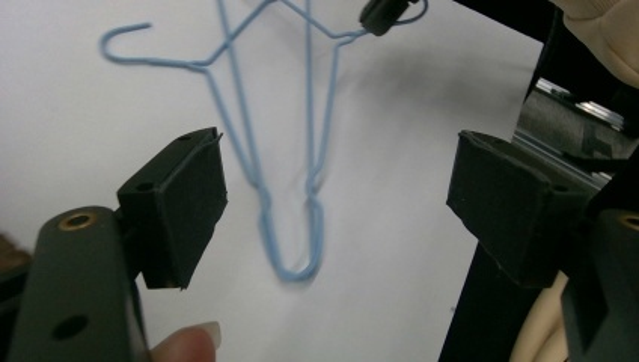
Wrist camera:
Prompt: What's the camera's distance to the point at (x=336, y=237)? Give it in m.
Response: 0.253

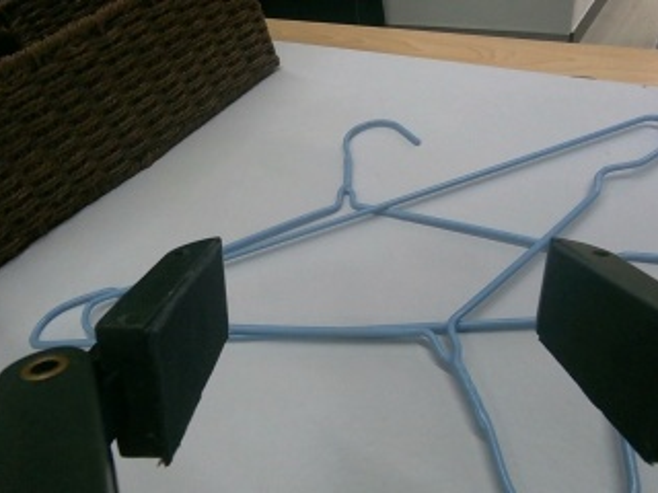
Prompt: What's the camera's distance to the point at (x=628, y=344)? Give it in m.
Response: 0.074

